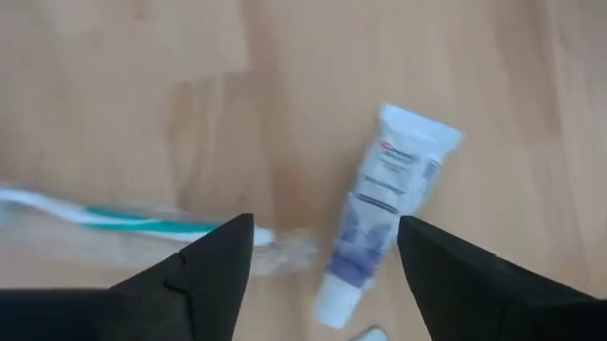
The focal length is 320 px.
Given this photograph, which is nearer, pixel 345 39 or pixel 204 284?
pixel 204 284

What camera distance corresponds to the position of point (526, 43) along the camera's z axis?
0.152m

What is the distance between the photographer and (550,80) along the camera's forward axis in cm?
15.2

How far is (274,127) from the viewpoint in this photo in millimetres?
153

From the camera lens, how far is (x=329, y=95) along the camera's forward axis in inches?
6.02

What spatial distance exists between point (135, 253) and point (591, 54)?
0.236 m

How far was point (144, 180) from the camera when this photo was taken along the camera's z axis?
0.153m

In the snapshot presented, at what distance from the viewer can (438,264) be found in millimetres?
81

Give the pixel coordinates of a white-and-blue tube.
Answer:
[385,209]

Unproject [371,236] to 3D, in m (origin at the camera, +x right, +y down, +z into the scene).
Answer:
(0.028, 0.027, 0.131)

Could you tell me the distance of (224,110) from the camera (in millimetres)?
154

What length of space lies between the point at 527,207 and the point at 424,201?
48 millimetres

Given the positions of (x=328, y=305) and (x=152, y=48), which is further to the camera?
(x=152, y=48)

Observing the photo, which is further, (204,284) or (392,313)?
(392,313)

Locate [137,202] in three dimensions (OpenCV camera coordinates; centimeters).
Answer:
(-7.9, 1.5, 15.3)

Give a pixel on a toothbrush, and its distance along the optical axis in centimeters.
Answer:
(105, 221), 14.4 centimeters

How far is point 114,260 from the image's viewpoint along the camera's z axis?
15.2cm

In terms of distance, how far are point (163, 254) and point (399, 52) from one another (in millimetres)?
147

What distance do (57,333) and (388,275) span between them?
0.136 meters
